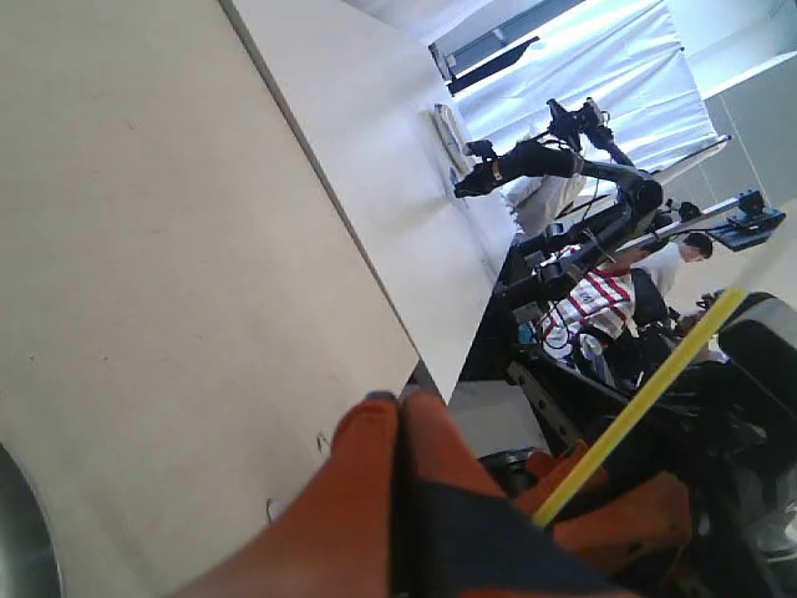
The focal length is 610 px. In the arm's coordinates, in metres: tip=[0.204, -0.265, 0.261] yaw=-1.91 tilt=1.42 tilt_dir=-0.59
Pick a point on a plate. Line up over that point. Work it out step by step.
Plate: at (19, 548)
Spot straight below the gripper: left of the picture
Offset right in the picture: about 0.074 m
Offset up in the picture: about 0.093 m
Picture right, in the arm's axes = (cos(yaw), sin(yaw)) = (cos(-1.91), sin(-1.91)) = (-0.333, -0.943)
Picture up, in the arm's axes = (-sin(yaw), cos(yaw)) = (0.943, -0.333)
Move = offset right * picture right + offset up * picture up = 0.074 * (-0.333, -0.943) + 0.093 * (0.943, -0.333) = (0.063, -0.101) m
Target = tip + move = (0.204, -0.265) + (0.063, -0.101) = (0.267, -0.366) m
Distance to move = sqrt(0.063^2 + (-0.101)^2) = 0.119 m
Lined up already (within 0.02 m)? 0.119 >= 0.02, so no
